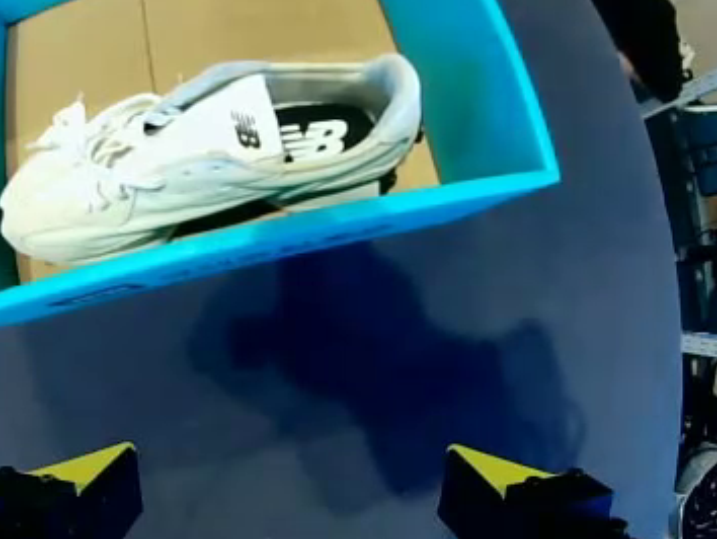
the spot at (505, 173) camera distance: 25.4 cm
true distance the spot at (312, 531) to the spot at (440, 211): 27.7 cm
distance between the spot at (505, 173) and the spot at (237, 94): 16.5 cm
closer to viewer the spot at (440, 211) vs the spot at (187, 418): the spot at (440, 211)
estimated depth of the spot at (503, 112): 23.8 cm
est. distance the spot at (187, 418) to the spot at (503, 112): 30.9 cm
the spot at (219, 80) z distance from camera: 20.7 cm
